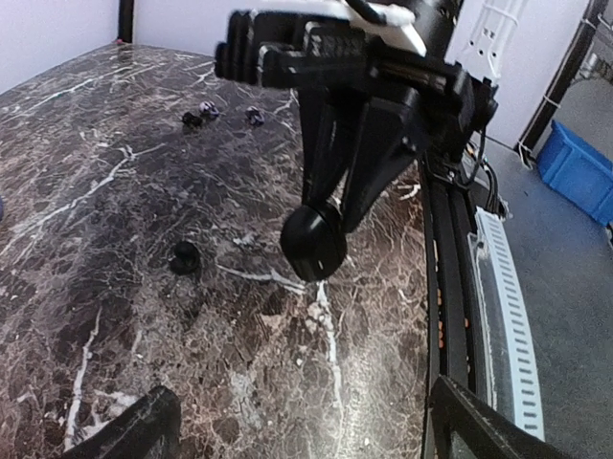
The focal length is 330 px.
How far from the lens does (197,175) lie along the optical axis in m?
0.325

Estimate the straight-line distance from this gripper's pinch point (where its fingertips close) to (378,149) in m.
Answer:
0.114

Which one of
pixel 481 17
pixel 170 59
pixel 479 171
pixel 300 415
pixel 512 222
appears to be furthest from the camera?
pixel 170 59

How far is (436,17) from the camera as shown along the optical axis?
135 millimetres

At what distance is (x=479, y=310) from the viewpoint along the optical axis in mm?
275

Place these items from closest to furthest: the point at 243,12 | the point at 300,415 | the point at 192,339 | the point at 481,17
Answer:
the point at 243,12, the point at 300,415, the point at 192,339, the point at 481,17

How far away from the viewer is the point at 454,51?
45.4 cm

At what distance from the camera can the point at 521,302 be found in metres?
0.293

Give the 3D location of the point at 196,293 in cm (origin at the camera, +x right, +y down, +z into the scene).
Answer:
(-7.5, 4.6, 23.1)

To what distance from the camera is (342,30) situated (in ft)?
0.309

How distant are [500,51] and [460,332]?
13.94 inches

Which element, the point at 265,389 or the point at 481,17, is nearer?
the point at 265,389

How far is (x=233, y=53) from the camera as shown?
89mm

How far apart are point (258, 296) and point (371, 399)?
0.111m

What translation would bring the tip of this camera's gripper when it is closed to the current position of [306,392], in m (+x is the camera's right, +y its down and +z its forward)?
(0.003, 0.051, 0.104)

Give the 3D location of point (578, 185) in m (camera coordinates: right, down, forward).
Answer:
(0.590, -0.097, 0.512)

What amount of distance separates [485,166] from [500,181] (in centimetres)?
5.1

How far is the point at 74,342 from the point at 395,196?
1.153 ft

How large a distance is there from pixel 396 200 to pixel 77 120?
0.426 m

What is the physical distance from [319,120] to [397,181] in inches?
10.36

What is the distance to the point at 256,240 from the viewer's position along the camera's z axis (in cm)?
28.1

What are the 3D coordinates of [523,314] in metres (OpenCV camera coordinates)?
(0.236, 0.087, 0.282)

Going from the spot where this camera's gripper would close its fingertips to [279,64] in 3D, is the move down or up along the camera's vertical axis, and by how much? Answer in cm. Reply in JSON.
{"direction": "up", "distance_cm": 10.1}

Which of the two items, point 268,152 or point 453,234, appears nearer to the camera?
point 453,234

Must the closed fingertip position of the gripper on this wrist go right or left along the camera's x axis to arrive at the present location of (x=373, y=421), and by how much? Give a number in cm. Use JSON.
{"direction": "right", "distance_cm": 4.7}

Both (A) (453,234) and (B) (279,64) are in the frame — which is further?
(A) (453,234)

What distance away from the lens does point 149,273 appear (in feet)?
0.759
